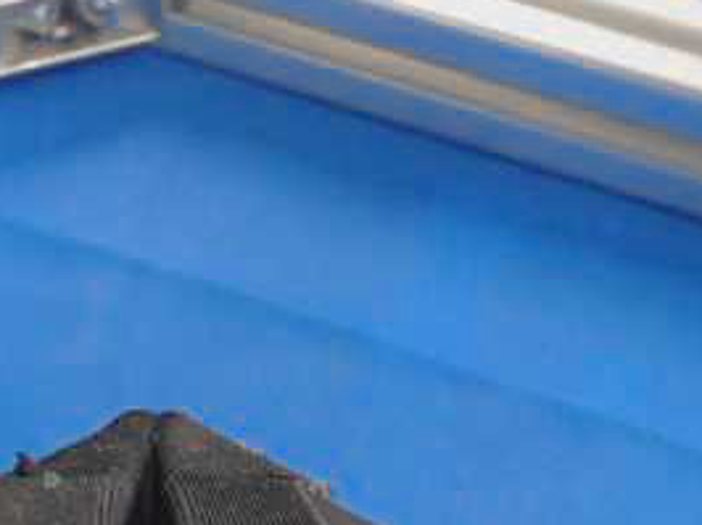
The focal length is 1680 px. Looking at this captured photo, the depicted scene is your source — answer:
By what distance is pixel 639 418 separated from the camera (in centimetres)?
29.9

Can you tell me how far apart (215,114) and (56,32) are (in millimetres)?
36

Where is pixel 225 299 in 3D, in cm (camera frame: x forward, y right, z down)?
(30.5, -2.3, 0.7)

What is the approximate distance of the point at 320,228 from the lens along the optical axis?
322 mm

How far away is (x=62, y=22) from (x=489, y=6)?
85mm

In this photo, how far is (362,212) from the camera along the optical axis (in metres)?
0.327

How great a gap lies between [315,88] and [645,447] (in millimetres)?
103

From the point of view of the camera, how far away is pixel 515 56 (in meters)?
0.334

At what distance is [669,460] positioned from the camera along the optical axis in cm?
29.3

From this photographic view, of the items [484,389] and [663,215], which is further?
[663,215]

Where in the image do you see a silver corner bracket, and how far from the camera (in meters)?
(69,9), 0.338 meters

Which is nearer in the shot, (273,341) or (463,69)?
(273,341)

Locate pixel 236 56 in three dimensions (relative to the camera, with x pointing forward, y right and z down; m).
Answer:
(0.348, -0.024, -0.042)

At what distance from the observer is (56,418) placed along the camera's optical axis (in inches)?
10.97

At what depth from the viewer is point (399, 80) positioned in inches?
13.45

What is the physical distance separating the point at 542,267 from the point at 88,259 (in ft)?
0.279

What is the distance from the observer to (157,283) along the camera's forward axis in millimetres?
304
